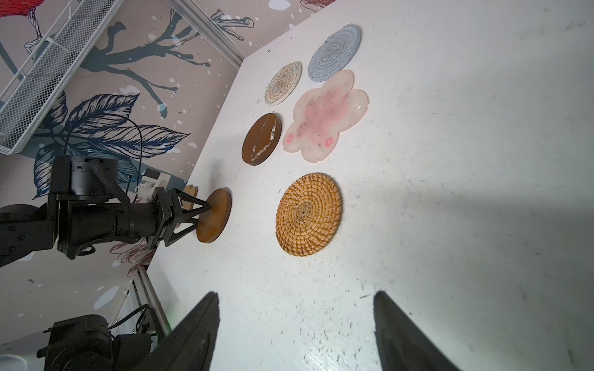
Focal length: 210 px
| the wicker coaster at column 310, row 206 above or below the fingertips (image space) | above |
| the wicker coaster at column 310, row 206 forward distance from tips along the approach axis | 0.17 m |
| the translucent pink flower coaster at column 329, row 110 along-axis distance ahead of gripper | 0.28 m |
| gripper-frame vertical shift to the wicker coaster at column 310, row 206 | down 0.06 m |
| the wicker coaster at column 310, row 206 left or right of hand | right |
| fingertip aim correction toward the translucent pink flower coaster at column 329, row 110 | right 0.06 m and up 0.03 m |
